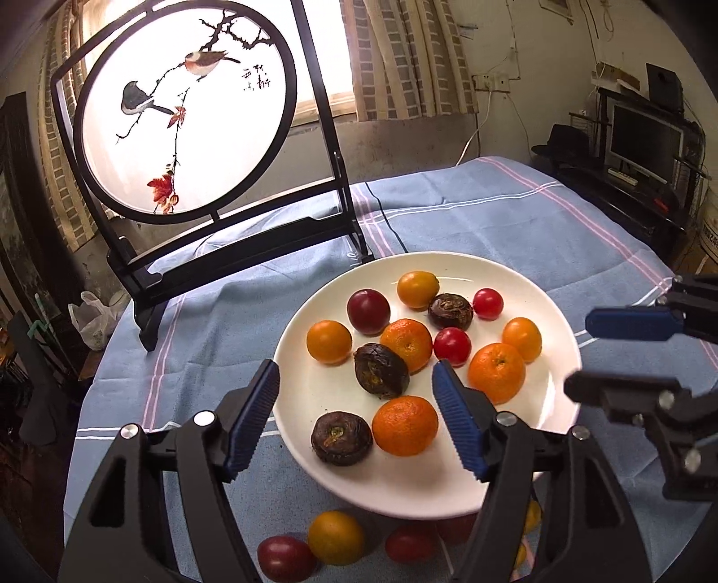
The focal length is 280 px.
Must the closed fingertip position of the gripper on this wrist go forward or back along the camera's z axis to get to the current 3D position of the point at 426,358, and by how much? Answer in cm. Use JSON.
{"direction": "forward", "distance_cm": 8.0}

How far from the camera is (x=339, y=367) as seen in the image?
23.9cm

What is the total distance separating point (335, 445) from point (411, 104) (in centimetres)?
89.1

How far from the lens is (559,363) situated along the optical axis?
0.577 ft

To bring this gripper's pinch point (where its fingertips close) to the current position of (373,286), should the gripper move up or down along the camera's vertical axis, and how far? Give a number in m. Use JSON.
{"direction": "up", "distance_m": 0.044}

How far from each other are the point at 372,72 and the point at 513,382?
0.92 meters

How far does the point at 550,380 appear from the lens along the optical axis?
0.17 meters

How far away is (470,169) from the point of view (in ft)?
1.77

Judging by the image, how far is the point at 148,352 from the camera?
0.31 meters

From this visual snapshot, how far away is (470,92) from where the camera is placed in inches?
27.01

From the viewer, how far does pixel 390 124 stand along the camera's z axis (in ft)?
2.93

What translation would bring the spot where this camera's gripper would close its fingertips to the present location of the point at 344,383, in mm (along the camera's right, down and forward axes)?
(-9, 40, 96)

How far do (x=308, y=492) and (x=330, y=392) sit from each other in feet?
0.29

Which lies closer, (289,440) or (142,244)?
(289,440)

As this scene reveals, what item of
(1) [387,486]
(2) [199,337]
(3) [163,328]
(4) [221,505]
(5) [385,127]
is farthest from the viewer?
(5) [385,127]

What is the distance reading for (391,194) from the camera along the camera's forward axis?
502 mm

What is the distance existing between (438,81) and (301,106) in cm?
48.8

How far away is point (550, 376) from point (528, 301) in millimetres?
80

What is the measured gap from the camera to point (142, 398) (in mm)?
247

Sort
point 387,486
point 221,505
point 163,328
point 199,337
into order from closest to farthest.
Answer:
point 221,505 < point 387,486 < point 199,337 < point 163,328

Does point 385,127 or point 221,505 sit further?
point 385,127

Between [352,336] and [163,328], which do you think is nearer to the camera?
[352,336]

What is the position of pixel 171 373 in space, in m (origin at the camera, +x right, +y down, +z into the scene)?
(-0.224, 0.096, 0.272)

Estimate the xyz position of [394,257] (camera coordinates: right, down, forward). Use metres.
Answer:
(0.043, -0.042, 0.302)

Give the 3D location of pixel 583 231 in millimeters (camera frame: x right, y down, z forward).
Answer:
(354, -100, 312)

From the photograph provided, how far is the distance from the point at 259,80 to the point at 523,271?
1.281ft

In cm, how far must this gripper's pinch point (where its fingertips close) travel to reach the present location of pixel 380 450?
9.1
